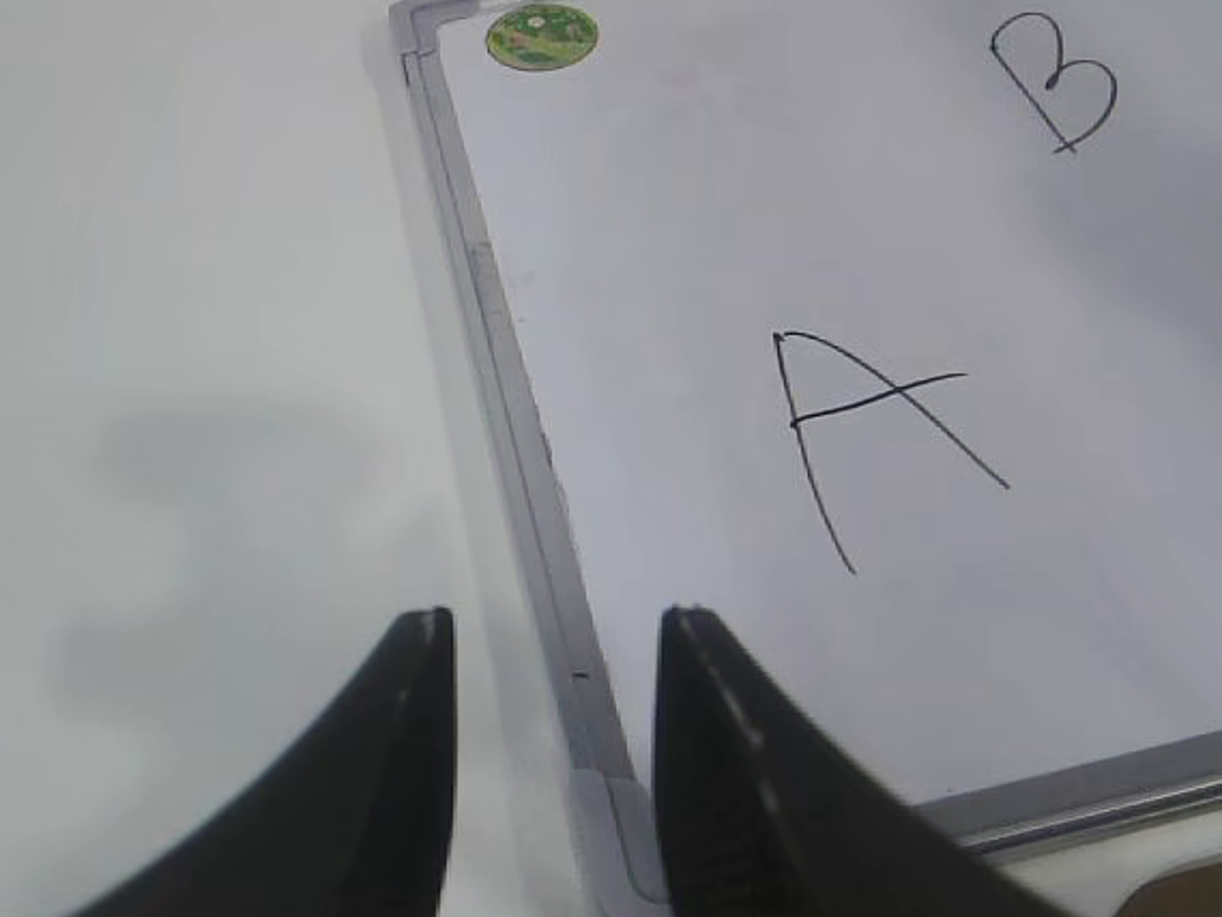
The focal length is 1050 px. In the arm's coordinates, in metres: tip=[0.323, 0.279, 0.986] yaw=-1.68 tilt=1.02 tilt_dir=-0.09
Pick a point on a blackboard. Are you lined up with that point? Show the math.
Blackboard: pixel (516, 387)
Where the gripper would land if lowered vertically: below the picture
Gap right in the picture ≈ -0.019 m
Gap up in the picture ≈ 0.217 m
Picture right, in the arm's axes = (cos(yaw), sin(yaw)) = (cos(-1.68), sin(-1.68)) = (-0.109, -0.994)
Picture up, in the arm's axes = (-sin(yaw), cos(yaw)) = (0.994, -0.109)
Move = gap right × picture right + gap up × picture up = -0.019 × (-0.109, -0.994) + 0.217 × (0.994, -0.109) = (0.218, -0.005) m
Goal = tip + move = (0.323, 0.279) + (0.218, -0.005) = (0.541, 0.274) m
Length of the move = √(0.218² + (-0.005)²) = 0.218 m
Lined up (within 0.02 m)? 0.218 ≥ 0.02, so no
